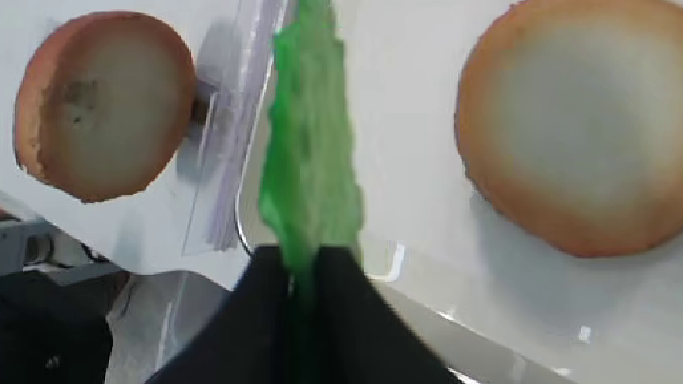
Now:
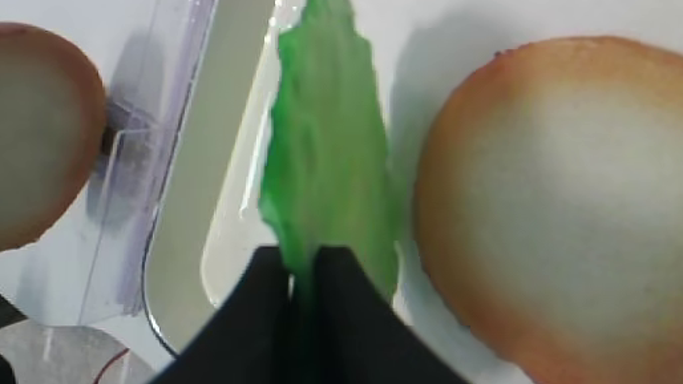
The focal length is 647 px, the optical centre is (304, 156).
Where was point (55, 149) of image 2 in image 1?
[159, 113]
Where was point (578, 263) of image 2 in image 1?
[582, 152]
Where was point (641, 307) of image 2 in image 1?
[630, 180]
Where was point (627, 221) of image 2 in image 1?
[616, 115]
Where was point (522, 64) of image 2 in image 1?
[529, 10]
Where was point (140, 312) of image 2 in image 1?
[229, 247]
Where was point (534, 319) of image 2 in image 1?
[551, 200]
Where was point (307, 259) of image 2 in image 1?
on the gripper
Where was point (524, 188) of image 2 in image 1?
[538, 100]
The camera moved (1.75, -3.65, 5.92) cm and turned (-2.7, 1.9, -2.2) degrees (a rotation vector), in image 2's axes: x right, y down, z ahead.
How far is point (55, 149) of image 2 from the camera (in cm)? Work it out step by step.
Same point in image 1: (159, 113)
Lens distortion: small
With the camera's turn undone = (159, 113) rotated by (2.7, -1.9, 2.2) degrees = (138, 76)
Disparity in x = 138 - 55 = 83 px
Pixels from centre = 138 - 304 = -166 px
Depth = (focal length × move right - pixels from centre × move ahead) / disparity = (647 × 1.75 - (-166) × 5.92) / 83 = (1132.25 - (-982.72)) / 83 = 2114.97 / 83 = 25.5 cm
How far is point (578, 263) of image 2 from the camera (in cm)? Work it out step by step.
Same point in image 1: (582, 152)
Lens distortion: small
With the camera's turn undone = (582, 152) rotated by (2.7, -1.9, 2.2) degrees = (558, 132)
Disparity in y = 132 - 263 = -131 px
Pixels from centre = 132 - 156 = -24 px
Depth = (focal length × move down - pixels from centre × move ahead) / disparity = (647 × (-3.65) - (-24) × 5.92) / (-131) = (-2361.55 - (-142.08)) / (-131) = -2219.47 / (-131) = 16.9 cm
